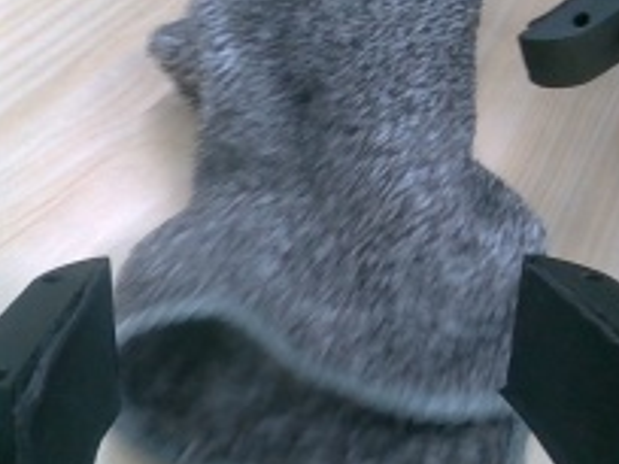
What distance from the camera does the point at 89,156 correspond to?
18.3 centimetres

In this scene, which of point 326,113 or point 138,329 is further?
point 326,113

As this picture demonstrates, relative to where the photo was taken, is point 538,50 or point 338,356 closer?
point 338,356

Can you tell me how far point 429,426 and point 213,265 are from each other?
0.174ft

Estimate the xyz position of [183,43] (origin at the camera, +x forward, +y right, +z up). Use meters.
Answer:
(0.179, -0.035, 0.051)

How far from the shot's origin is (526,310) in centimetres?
9.8

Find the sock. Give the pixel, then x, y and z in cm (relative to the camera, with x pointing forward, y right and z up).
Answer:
(338,216), at (14.4, 0.6, 0.3)

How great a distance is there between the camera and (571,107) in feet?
0.82

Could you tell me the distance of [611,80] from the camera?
0.27 metres

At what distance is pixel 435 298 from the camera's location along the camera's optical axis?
0.438ft

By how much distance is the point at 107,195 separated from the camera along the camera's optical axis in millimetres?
178

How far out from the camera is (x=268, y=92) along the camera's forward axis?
0.17 m

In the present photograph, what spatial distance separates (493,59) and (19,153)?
0.561 ft

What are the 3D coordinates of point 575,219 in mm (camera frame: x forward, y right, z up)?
(220, 85, 4)

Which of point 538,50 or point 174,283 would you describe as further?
point 538,50

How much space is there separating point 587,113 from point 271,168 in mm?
147

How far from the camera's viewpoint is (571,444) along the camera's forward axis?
0.282 ft

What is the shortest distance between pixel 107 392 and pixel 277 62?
103 millimetres
